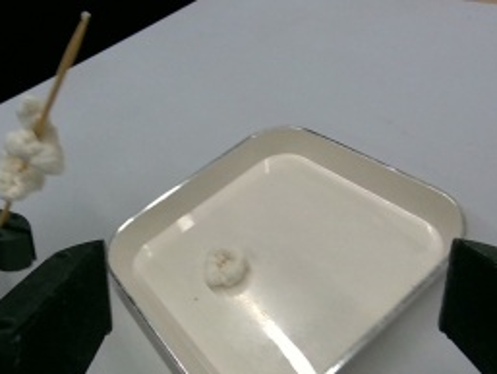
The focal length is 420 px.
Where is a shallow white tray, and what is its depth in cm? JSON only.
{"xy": [341, 229], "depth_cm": 22.8}
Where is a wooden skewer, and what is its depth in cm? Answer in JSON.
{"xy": [45, 117], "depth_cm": 15.4}
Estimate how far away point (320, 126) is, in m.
0.30
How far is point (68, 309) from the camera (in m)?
0.08
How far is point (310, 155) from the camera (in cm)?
27.2
